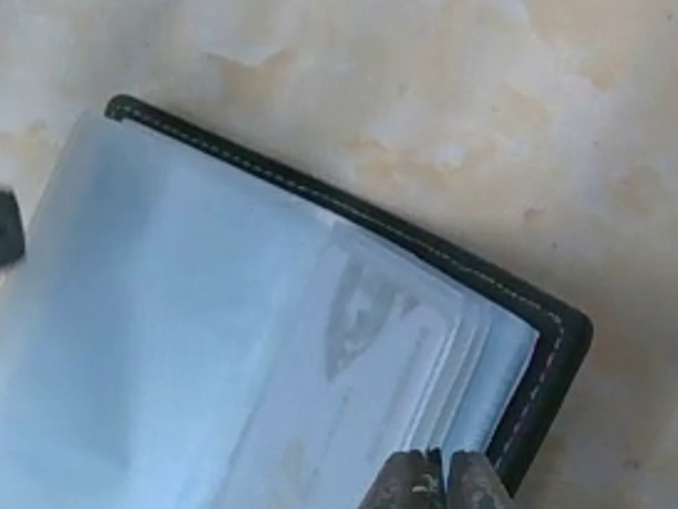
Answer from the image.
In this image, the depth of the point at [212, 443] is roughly 0.23 m.
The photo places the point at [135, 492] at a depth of 0.24 m.
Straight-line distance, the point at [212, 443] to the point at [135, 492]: 0.02 m.
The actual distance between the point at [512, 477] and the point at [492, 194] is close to 0.06 m.
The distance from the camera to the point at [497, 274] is 0.21 m.
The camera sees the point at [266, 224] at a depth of 0.23 m.
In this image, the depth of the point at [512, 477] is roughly 0.19 m.
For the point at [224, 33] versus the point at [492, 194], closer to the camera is the point at [492, 194].
